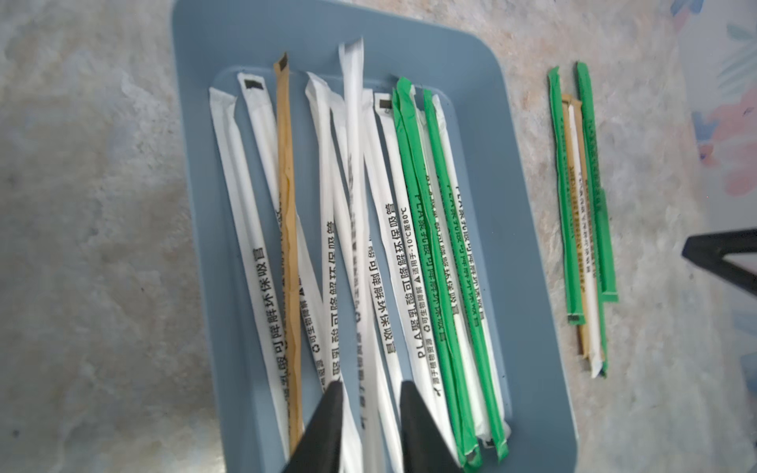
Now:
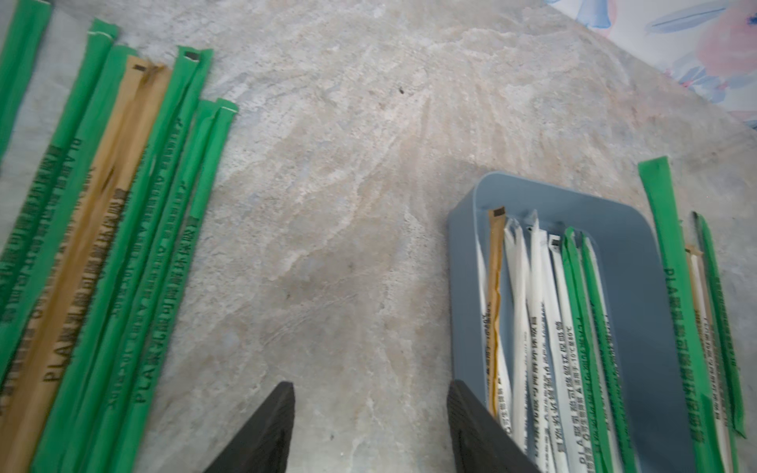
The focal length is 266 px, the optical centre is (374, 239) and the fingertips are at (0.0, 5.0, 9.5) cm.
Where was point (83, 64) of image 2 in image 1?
out of view
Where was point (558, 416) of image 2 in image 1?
[388, 312]
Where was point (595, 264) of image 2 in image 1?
[442, 126]
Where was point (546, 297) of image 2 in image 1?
[373, 175]
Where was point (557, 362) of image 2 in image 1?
[388, 254]
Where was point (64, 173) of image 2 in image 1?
out of view
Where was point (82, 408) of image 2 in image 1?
out of view
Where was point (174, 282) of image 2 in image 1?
out of view
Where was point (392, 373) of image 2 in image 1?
[127, 320]
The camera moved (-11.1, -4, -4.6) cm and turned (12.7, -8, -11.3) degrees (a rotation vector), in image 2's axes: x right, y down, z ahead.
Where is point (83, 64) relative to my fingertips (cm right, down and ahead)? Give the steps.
Same point in image 1: out of view, so can't triangulate
Estimated depth ~ 15.5 cm
Right of the camera ~ -17.0 cm
Down from the camera ~ -9.6 cm
From the fingertips = (right, down, depth) - fingertips = (-17.0, -9.6, 15.5) - (0.0, 5.0, 9.5) = (-17.0, -14.6, 6.0) cm
If I closed now, would that point be between the fingertips? no
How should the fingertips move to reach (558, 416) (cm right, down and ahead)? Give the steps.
Same point in image 1: (388, 312)
Lens distortion: small
Corrected for the turn = (388, 312) rotated by (-12.7, 8, 11.3) degrees = (406, 387)
Shift in x = 406 - 558 = -152 px
Pixels from centre = 406 - 374 = 32 px
Depth = (focal length * move right - pixels from centre * move ahead) / shift = (266 * (-11.1) - 32 * (-4.6)) / (-152) = (-2952.6 - (-147.2)) / (-152) = -2805.4 / (-152) = 18.5 cm
Right of the camera ~ 12.9 cm
Down from the camera ~ 11.6 cm
From the fingertips = (right, down, depth) - fingertips = (12.9, 11.6, 18.5) - (0.0, 5.0, 9.5) = (12.9, 6.6, 9.0) cm
If I closed now, would that point be between the fingertips? no
